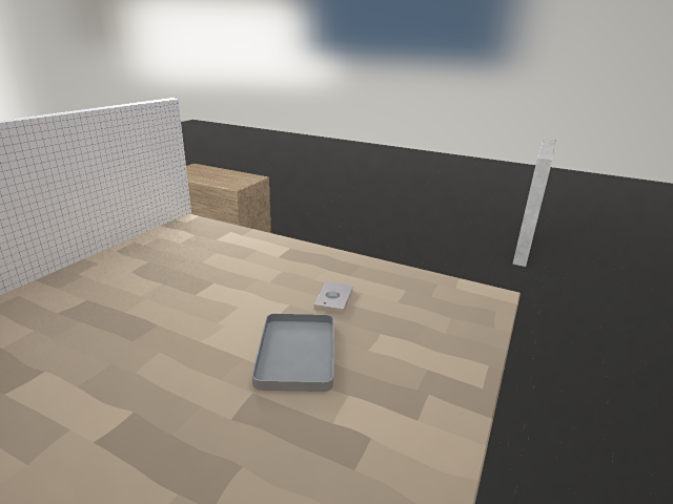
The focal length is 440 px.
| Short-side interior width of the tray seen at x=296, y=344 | 4.1 inches |
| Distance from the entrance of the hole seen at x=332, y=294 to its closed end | 0.4 inches |
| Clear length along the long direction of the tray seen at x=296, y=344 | 6.1 inches |
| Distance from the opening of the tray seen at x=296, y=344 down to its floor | 0.6 inches |
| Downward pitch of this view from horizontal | 26 degrees |
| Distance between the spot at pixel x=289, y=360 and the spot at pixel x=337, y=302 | 6.2 inches |
